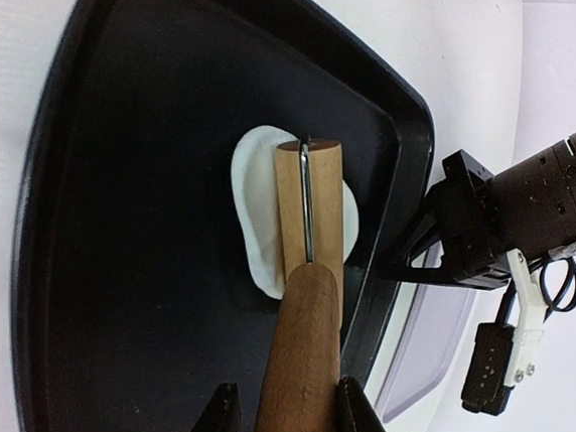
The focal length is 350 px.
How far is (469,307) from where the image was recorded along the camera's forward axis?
46.6 cm

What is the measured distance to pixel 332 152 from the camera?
144mm

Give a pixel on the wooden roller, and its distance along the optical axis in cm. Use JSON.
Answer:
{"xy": [307, 211], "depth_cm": 14.4}

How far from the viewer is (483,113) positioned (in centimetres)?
34.4

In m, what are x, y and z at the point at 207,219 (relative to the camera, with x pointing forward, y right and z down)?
(0.146, -0.034, 0.001)

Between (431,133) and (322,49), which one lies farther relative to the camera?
(431,133)

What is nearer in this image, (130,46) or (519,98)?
(130,46)

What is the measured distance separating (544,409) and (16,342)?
742mm

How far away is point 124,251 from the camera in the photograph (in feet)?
0.403

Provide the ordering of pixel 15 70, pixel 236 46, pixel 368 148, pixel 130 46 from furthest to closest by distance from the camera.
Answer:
1. pixel 368 148
2. pixel 236 46
3. pixel 130 46
4. pixel 15 70

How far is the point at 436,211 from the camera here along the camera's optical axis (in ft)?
0.679

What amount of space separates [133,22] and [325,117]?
10.8 centimetres

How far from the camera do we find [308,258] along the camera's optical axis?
0.146 meters

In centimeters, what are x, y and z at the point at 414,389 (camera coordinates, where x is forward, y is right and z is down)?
(40.3, 17.0, 23.1)

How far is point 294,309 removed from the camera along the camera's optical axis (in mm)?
111

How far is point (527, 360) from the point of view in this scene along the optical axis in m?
0.148

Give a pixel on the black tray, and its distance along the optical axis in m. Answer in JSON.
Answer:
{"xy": [121, 232], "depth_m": 0.121}

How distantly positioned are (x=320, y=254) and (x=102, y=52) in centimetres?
11.8

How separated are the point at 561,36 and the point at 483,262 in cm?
65.6
